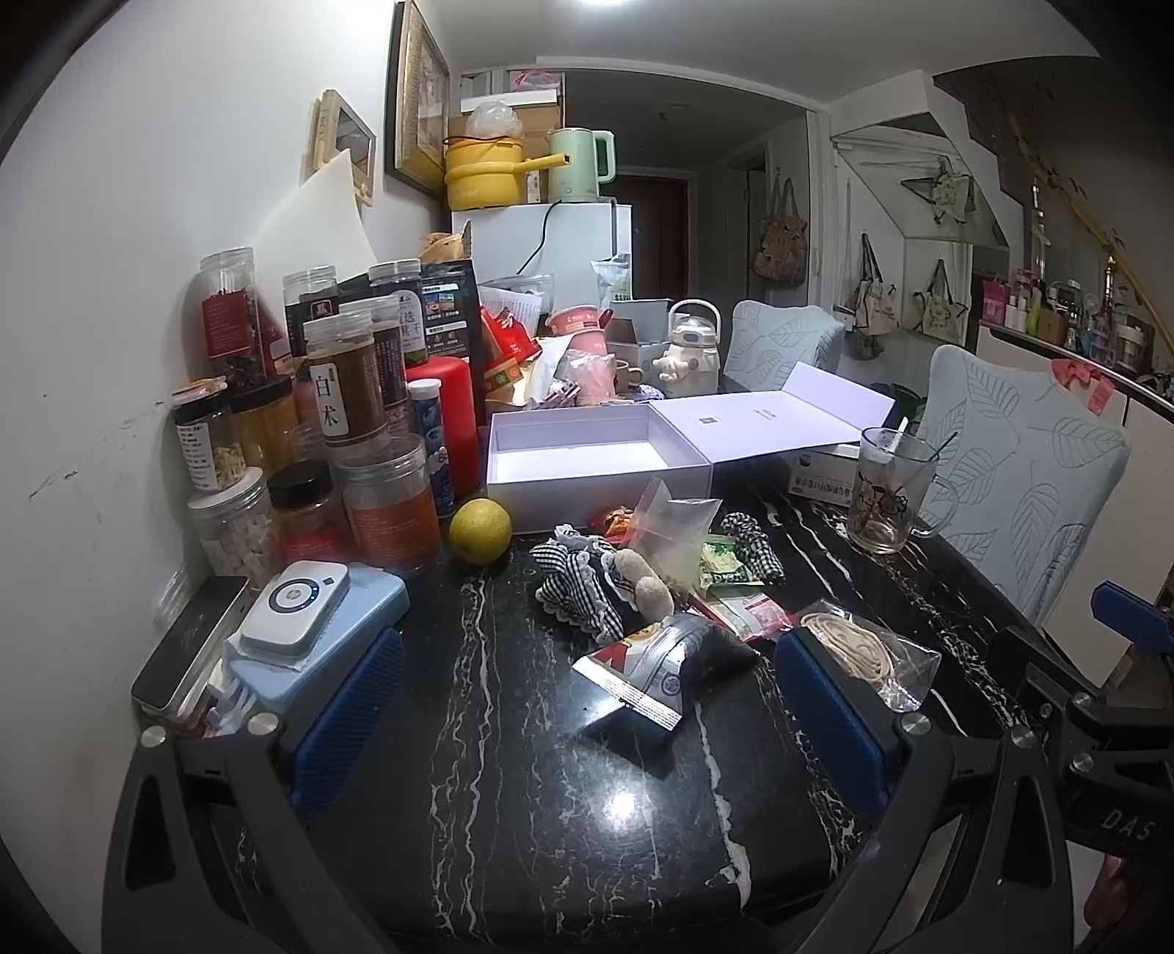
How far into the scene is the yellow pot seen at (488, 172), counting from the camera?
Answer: 96.4 cm
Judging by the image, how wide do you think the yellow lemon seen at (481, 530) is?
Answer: 5.4 cm
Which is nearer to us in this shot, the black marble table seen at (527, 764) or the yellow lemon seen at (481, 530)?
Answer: the black marble table
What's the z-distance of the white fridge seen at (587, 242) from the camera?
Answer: 113.0 cm
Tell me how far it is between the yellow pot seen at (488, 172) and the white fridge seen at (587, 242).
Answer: 35.1 cm
